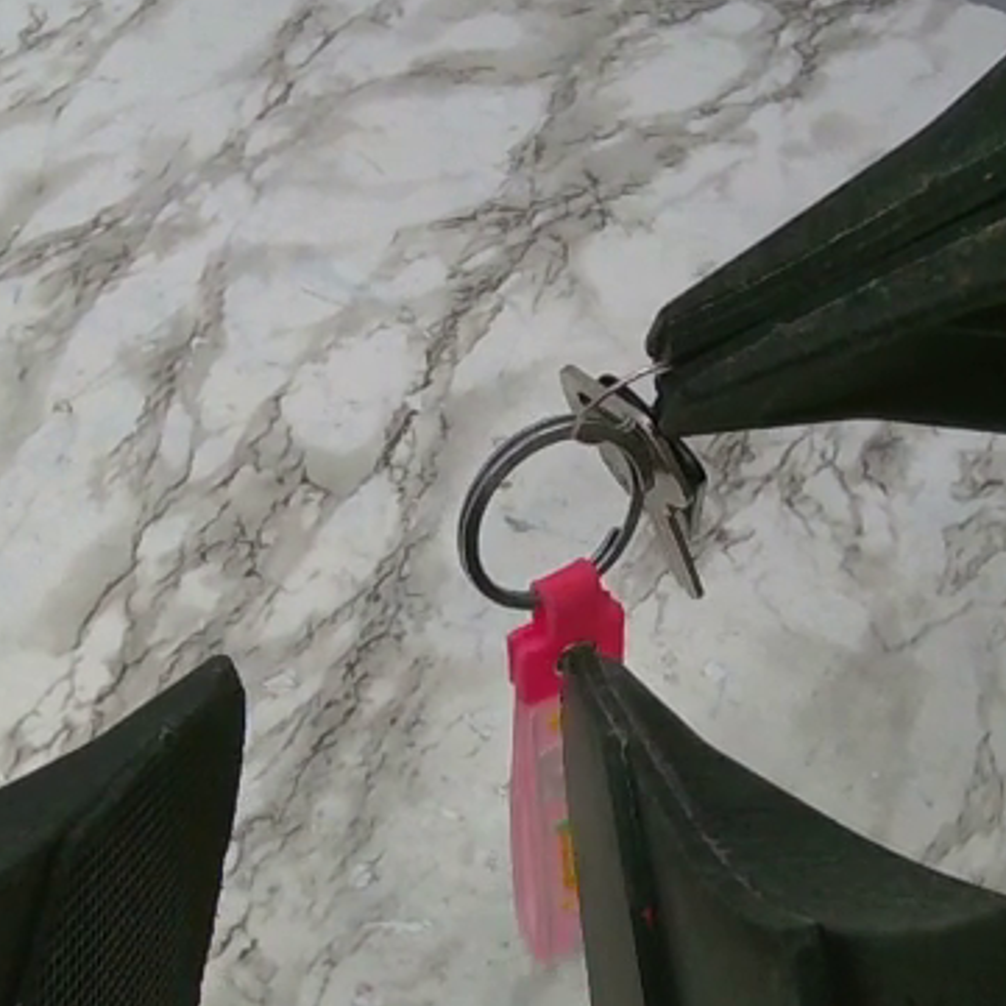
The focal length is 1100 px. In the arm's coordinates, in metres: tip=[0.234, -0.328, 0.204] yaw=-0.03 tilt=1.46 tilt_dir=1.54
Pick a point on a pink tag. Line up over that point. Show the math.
Pink tag: pixel (578, 614)
Spot straight below the gripper: (428, 979)
Offset right in the picture ≈ 0.026 m
Offset up in the picture ≈ 0.014 m
Picture right, in the arm's axes = (cos(yaw), sin(yaw)) = (cos(-0.03), sin(-0.03)) = (1.000, -0.030)
Picture up, in the arm's axes = (-sin(yaw), cos(yaw)) = (0.030, 1.000)
Move = offset right * picture right + offset up * picture up = 0.026 * (1.000, -0.030) + 0.014 * (0.030, 1.000) = (0.026, 0.013) m
Goal = tip + move = (0.234, -0.328) + (0.026, 0.013) = (0.260, -0.315) m
Length of the move = sqrt(0.026^2 + 0.013^2) = 0.029 m
Lined up before moving (within 0.02 m)? 0.029 >= 0.02, so no
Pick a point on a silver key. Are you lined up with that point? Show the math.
Silver key: pixel (678, 475)
Spot straight below the gripper: (428, 979)
Offset right in the picture ≈ 0.038 m
Offset up in the picture ≈ 0.024 m
Picture right, in the arm's axes = (cos(yaw), sin(yaw)) = (cos(-0.03), sin(-0.03)) = (1.000, -0.030)
Picture up, in the arm's axes = (-sin(yaw), cos(yaw)) = (0.030, 1.000)
Move = offset right * picture right + offset up * picture up = 0.038 * (1.000, -0.030) + 0.024 * (0.030, 1.000) = (0.039, 0.023) m
Goal = tip + move = (0.234, -0.328) + (0.039, 0.023) = (0.273, -0.305) m
Length of the move = sqrt(0.039^2 + 0.023^2) = 0.045 m
Lined up (within 0.02 m)? 0.045 >= 0.02, so no
